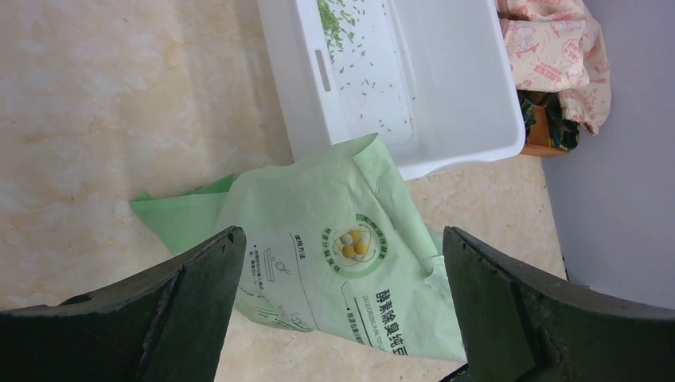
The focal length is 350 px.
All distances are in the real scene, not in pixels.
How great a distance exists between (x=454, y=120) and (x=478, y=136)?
0.170 ft

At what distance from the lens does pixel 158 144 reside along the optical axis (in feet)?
1.16

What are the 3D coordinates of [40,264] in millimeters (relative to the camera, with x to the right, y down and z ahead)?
(-258, 63, 290)

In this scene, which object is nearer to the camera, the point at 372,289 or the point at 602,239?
the point at 372,289

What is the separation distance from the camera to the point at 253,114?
415mm

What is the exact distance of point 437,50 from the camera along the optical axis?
538 mm

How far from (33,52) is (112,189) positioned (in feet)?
0.46

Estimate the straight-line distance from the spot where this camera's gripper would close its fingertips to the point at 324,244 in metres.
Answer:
0.10

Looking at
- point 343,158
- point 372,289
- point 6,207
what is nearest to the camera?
point 343,158

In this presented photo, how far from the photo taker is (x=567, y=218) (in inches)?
32.01

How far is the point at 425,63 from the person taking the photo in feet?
1.83

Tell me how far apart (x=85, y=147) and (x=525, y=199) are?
2.431ft

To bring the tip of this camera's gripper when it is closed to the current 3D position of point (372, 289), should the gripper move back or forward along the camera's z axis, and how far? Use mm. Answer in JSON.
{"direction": "forward", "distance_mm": 98}

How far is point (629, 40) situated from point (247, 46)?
751 millimetres

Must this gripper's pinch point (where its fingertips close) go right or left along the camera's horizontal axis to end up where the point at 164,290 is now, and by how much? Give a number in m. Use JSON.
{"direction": "left", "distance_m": 0.044}

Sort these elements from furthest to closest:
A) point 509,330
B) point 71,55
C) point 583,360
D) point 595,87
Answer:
point 595,87, point 71,55, point 509,330, point 583,360

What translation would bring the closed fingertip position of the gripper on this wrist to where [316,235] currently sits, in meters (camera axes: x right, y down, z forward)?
(-0.019, 0.012, 0.093)

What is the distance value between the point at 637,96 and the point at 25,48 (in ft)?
3.14

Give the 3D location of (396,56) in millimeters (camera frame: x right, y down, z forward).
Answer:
(86, -220, 560)

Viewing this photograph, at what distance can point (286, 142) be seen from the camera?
0.43m

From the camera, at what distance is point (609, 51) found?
71.2 centimetres

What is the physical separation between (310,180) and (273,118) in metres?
0.23

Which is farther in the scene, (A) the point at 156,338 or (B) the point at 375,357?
(B) the point at 375,357

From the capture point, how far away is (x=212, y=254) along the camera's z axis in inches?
4.48

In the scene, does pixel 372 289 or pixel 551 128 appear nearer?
pixel 372 289

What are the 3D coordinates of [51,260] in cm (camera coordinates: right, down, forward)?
(-25.3, 6.0, 29.4)

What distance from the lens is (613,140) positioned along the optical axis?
28.51 inches
